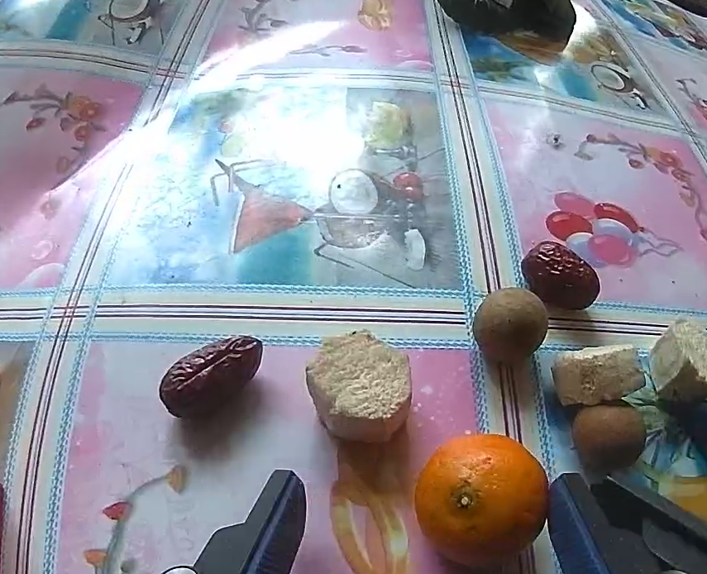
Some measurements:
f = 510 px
more remote of the surface at (x=615, y=87) and the surface at (x=193, y=282): the surface at (x=615, y=87)
the surface at (x=615, y=87) ↔ the surface at (x=327, y=486) distance: 29.0 cm
distance from camera to the surface at (x=291, y=209): 19.1 cm
depth reading for the surface at (x=327, y=486): 13.3 cm
the surface at (x=71, y=365)/the surface at (x=284, y=12) farther from lens: the surface at (x=284, y=12)
d(the surface at (x=291, y=209), the surface at (x=193, y=282)): 4.6 cm
the surface at (x=284, y=12) ↔ the surface at (x=575, y=298) distance: 24.7 cm
